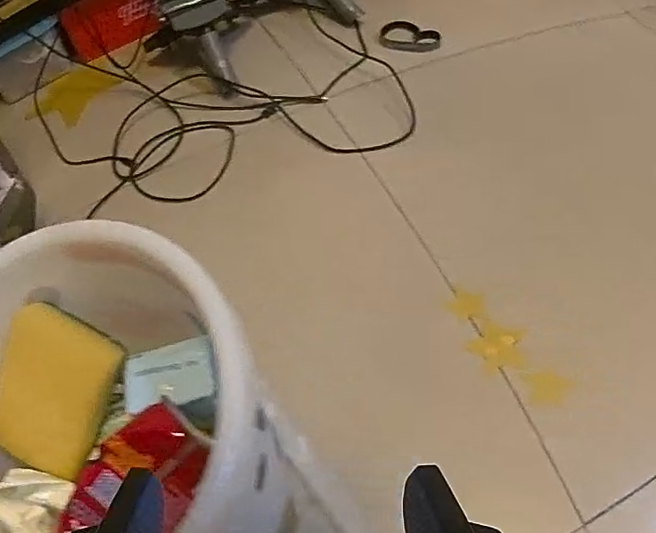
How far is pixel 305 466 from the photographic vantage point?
0.349 metres

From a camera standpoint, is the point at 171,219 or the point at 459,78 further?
the point at 459,78

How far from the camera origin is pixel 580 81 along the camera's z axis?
697 mm

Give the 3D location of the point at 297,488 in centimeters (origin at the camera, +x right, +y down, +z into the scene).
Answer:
(-1.9, 14.6, 34.1)

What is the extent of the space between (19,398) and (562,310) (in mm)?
486

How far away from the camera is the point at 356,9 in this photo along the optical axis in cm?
78.2

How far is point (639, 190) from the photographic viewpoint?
1.941ft

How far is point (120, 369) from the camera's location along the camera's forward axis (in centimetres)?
25.7

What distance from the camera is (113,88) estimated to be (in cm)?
79.8

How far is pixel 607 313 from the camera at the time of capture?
1.692 ft

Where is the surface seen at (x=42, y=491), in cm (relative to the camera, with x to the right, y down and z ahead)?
(-14.1, 10.8, 22.8)

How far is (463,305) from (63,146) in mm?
609

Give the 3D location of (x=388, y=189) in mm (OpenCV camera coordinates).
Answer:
(69, -89, 624)

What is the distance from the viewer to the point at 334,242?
23.35 inches

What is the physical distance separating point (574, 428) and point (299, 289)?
30.8 centimetres

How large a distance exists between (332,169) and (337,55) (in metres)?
0.227

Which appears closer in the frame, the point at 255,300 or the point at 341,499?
the point at 341,499

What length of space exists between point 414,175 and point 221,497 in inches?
20.27

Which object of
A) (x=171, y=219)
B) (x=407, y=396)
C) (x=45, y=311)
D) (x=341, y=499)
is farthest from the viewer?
(x=171, y=219)

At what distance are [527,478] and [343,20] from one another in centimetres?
69.7

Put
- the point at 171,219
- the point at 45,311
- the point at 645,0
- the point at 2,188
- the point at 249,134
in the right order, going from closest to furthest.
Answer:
the point at 45,311 → the point at 2,188 → the point at 171,219 → the point at 249,134 → the point at 645,0

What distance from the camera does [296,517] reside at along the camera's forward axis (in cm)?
33.4

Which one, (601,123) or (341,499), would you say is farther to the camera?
(601,123)
